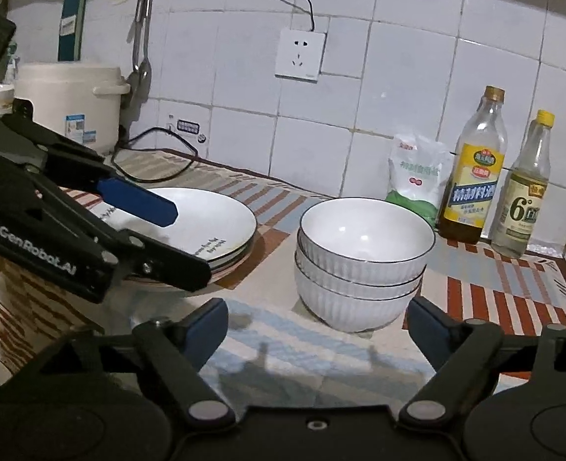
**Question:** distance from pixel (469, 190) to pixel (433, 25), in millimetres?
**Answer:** around 290 millimeters

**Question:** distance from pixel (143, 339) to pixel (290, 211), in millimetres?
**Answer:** around 508 millimeters

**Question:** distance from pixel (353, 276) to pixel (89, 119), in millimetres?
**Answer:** around 660 millimeters

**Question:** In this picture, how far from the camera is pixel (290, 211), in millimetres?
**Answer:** around 586 millimeters

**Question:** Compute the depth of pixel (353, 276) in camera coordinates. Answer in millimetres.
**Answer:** around 278 millimeters

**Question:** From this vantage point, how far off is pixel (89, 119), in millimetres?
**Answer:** around 670 millimeters

